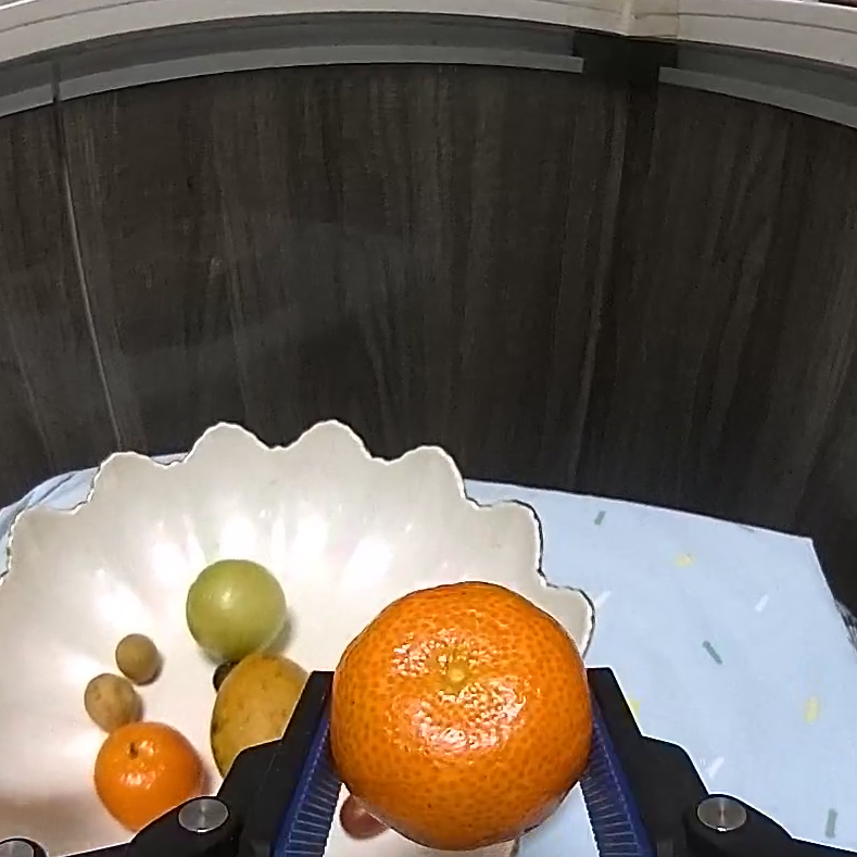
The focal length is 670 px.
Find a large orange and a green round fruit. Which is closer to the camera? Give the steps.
Large orange: at (459, 715), depth ~ 9.1 cm
Green round fruit: at (234, 608), depth ~ 28.4 cm
Depths: 9.1 < 28.4
Answer: large orange
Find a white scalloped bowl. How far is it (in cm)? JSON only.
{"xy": [404, 503], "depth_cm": 34.6}
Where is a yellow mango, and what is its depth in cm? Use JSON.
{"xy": [254, 711], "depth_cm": 24.8}
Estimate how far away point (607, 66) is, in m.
0.454
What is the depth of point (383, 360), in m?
0.544
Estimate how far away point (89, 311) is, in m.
0.411
